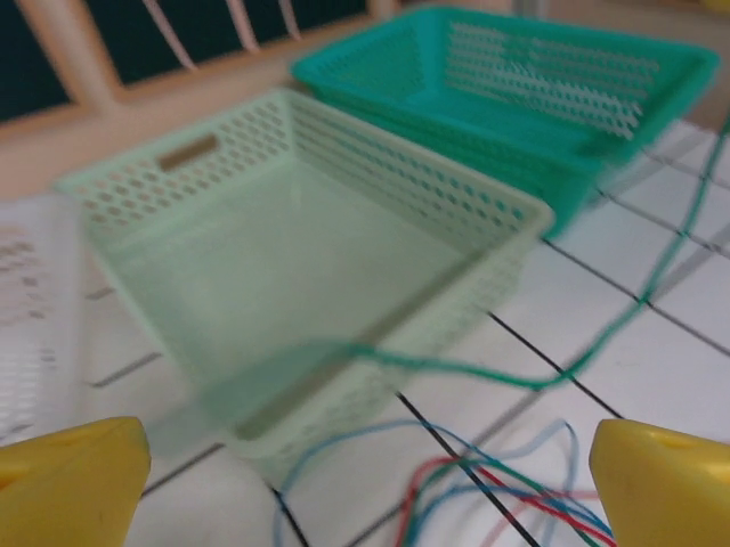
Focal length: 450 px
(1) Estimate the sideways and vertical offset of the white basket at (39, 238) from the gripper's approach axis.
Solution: Left by 24.7cm, down by 5.2cm
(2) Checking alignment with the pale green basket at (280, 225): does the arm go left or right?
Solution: Left
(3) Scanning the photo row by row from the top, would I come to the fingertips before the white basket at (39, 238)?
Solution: No
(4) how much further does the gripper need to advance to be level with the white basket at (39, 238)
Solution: 24.4cm
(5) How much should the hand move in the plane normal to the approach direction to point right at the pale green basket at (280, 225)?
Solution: Left by 8.5cm, down by 8.1cm
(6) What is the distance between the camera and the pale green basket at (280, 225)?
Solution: 44.6cm
